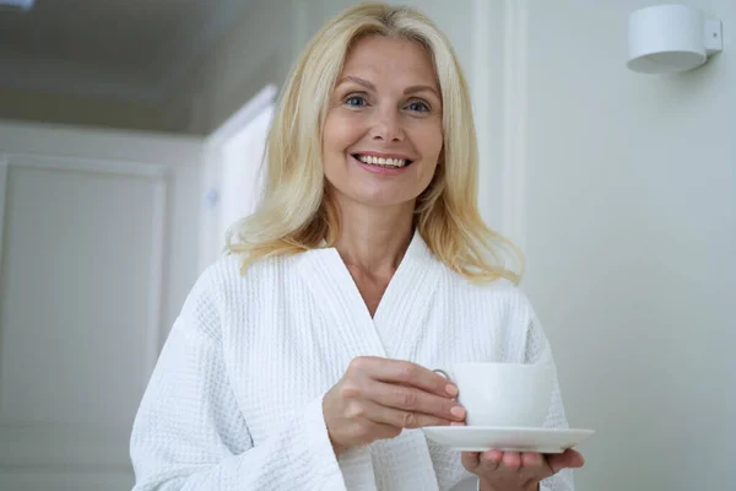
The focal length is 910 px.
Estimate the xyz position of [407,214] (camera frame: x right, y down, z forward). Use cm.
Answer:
(6, -5, 146)

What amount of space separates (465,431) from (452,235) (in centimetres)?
60

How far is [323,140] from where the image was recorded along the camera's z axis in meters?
1.37

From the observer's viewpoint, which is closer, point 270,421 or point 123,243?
point 270,421

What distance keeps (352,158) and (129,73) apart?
4062 millimetres

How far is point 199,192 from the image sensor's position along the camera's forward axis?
12.5 ft

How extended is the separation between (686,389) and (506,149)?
776 millimetres

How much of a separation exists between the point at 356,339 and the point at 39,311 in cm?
258

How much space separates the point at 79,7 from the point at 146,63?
0.80 metres

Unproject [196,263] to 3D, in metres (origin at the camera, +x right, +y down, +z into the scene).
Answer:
(-0.70, 0.07, 3.74)

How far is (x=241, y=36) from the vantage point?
13.3 feet

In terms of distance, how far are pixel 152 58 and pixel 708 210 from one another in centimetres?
400

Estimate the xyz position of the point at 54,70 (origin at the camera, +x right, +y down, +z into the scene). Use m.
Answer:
(-1.74, -0.97, 5.05)

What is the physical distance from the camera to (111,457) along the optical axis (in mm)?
3516

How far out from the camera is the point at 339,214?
1.44 metres

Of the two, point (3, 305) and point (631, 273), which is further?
point (3, 305)

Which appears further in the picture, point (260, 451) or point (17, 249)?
point (17, 249)

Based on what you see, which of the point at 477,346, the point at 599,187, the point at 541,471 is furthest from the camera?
the point at 599,187

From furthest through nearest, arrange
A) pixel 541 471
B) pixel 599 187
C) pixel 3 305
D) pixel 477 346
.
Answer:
pixel 3 305 → pixel 599 187 → pixel 477 346 → pixel 541 471

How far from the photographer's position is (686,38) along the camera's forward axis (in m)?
1.33

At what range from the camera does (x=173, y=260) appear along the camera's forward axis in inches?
146

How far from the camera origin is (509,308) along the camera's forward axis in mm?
1396

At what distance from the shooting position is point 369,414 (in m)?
0.98
